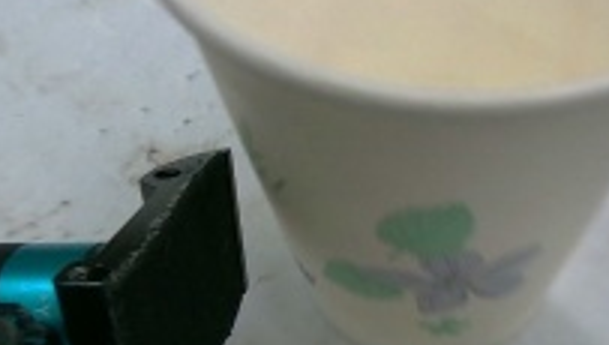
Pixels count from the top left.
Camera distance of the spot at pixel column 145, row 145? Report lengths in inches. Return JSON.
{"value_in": 6.5}
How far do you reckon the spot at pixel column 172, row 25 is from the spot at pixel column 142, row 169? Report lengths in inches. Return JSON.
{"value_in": 2.1}
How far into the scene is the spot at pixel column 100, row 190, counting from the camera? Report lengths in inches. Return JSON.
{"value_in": 6.2}
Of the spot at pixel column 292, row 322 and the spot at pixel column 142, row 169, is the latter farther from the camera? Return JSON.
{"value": true}
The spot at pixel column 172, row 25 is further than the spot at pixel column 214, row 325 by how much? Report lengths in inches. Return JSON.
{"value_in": 4.1}
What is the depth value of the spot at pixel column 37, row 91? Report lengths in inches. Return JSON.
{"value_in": 7.1}
